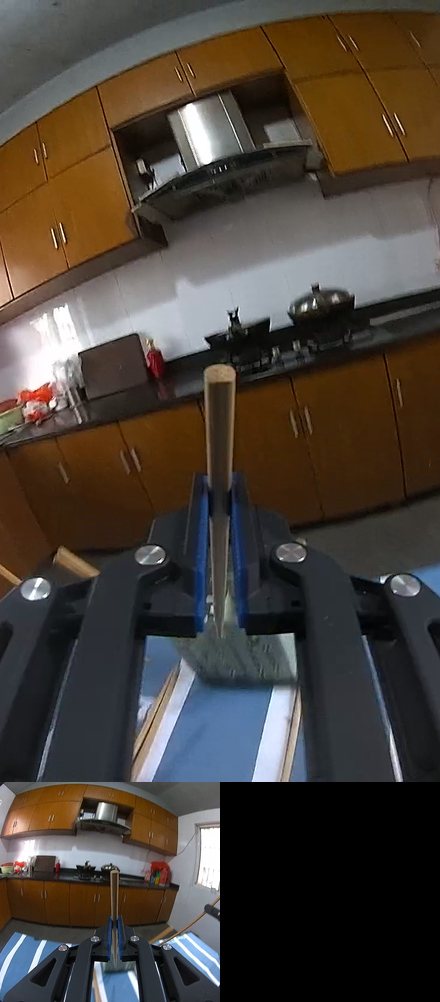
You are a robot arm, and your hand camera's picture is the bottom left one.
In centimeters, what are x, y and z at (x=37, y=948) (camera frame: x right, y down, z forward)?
(-33.5, 25.8, 33.7)

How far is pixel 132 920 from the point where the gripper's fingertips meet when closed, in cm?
166.1

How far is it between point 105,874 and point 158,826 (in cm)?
137.7

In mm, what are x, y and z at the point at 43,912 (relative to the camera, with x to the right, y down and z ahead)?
(-992, 300, 1299)

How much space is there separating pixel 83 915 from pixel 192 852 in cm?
219.8

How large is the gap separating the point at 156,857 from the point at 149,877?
0.505m

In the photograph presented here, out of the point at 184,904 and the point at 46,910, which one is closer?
the point at 46,910

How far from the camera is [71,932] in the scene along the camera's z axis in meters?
1.393

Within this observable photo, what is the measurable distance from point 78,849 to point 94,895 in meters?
0.931

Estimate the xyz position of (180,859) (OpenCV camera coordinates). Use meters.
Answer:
(1.426, -0.663, 1.694)

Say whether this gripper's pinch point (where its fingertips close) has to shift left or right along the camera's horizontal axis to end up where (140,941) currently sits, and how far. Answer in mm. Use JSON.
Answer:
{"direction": "right", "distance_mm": 18}

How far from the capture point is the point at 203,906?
3.894 ft

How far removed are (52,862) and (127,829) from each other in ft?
4.538

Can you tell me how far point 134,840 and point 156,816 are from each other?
0.762 metres

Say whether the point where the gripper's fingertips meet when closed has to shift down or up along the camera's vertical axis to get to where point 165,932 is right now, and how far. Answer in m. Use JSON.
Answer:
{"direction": "down", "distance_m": 0.087}

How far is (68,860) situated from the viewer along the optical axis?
171.6 cm

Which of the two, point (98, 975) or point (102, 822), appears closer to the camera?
point (98, 975)

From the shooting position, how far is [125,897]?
60.53 inches

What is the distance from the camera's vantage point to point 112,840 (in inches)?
70.83

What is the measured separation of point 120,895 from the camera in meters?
1.512

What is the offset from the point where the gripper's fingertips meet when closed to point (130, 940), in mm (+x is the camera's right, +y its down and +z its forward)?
(11, 4, -54)

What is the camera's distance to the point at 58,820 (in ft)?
3.800

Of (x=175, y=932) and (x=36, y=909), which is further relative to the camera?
(x=175, y=932)

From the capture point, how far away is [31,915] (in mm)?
1261

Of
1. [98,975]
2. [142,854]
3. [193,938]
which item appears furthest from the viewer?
[142,854]

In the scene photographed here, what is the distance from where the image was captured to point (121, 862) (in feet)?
6.412

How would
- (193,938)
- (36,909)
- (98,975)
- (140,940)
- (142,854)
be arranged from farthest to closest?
(142,854) → (36,909) → (193,938) → (98,975) → (140,940)
